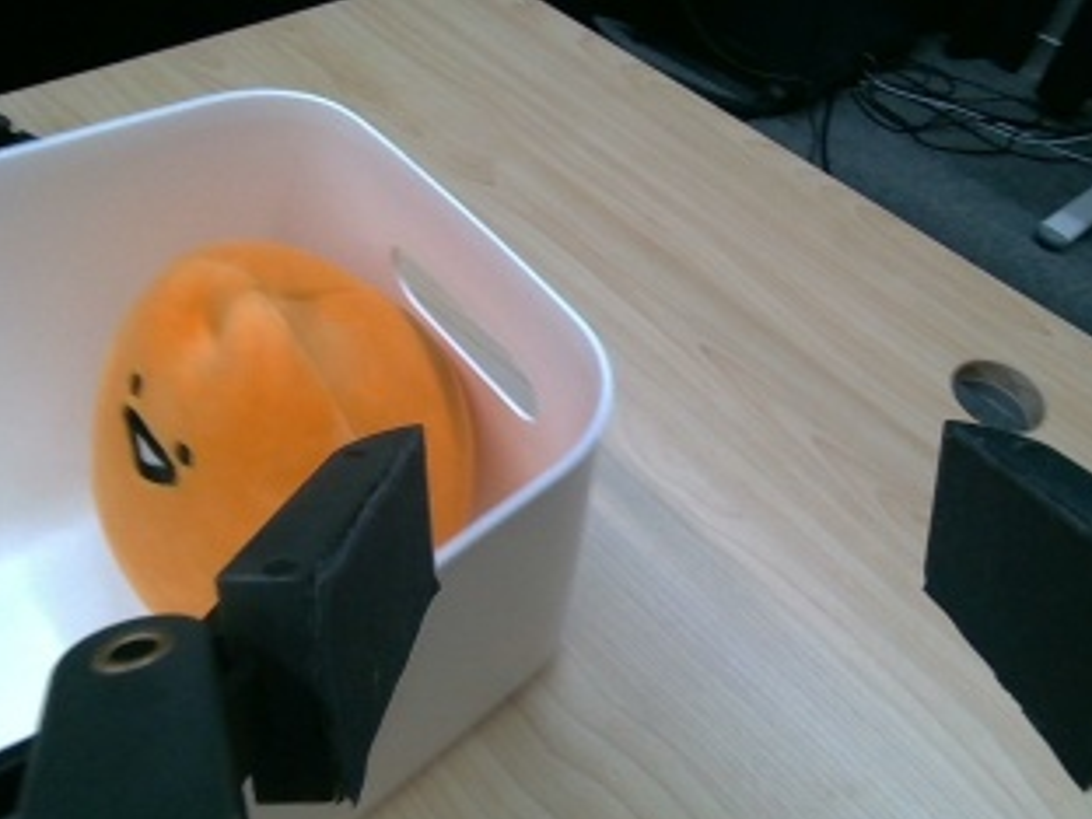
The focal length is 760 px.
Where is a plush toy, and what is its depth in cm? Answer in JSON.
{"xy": [243, 418], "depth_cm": 18.7}
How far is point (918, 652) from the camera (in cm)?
30.8
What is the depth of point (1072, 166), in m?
1.714
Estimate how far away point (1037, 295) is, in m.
1.432
